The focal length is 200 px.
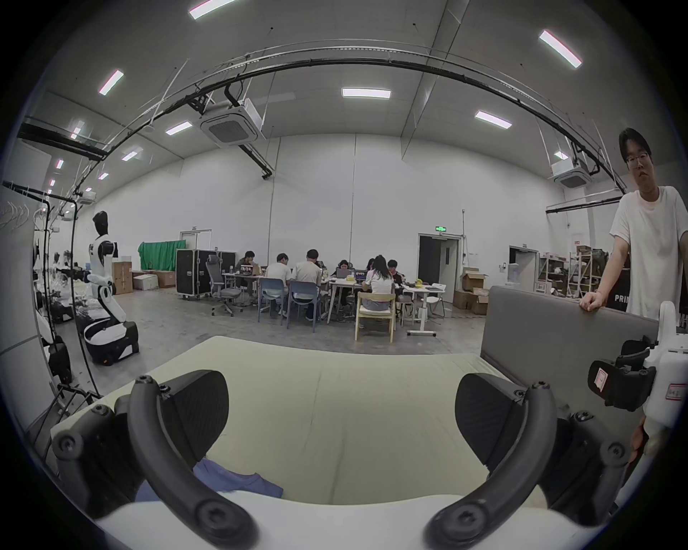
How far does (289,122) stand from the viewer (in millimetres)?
5112

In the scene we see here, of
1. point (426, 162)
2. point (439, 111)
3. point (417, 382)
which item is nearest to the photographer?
point (417, 382)

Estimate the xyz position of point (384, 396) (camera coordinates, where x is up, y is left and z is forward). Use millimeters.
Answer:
(-562, -188, 833)

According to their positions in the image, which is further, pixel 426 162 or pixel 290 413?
pixel 426 162

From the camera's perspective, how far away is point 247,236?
20.286ft

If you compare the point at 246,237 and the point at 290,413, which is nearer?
the point at 290,413

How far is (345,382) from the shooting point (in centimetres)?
95.5

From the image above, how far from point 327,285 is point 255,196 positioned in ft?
14.804

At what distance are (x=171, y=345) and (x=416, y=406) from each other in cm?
279.2

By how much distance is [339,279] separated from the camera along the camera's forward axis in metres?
4.317

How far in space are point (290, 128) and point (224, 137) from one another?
3660mm

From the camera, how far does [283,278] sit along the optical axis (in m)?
3.398

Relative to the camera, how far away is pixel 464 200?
18.812 feet

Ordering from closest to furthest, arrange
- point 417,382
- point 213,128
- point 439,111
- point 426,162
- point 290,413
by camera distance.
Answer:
1. point 290,413
2. point 417,382
3. point 213,128
4. point 439,111
5. point 426,162

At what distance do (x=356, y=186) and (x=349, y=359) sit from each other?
5.742 metres

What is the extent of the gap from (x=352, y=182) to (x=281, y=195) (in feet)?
7.504

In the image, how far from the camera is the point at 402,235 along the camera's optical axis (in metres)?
5.929

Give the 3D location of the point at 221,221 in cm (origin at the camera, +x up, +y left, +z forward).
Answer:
(194.3, 432.0, 619.8)

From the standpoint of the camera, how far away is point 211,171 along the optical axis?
6096 mm

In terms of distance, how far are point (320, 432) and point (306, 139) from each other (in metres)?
7.558

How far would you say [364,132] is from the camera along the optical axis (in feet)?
18.774

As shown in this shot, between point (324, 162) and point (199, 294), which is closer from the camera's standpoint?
point (199, 294)

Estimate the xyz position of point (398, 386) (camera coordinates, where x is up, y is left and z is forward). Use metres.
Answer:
(-0.561, -0.274, 0.912)
